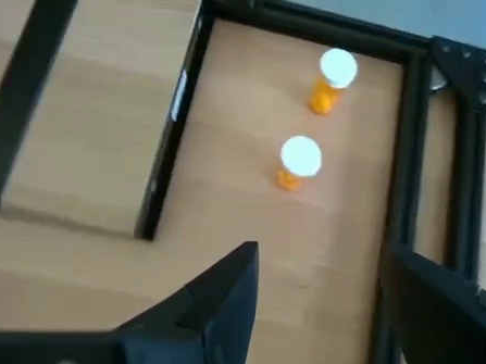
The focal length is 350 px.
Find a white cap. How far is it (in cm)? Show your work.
Position in the image: (301, 152)
Edge pixels: (281, 156), (321, 156)
Apparent span = 321 - 281 = 40 px
True span ≈ 2.7 cm
Distance from the camera = focal length × true span / apparent span = 350 × 2.7 / 40 = 23.6 cm
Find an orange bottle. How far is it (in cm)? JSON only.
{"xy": [337, 61], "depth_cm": 25.3}
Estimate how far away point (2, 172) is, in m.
0.22
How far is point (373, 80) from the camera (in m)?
0.32
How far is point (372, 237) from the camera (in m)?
0.29
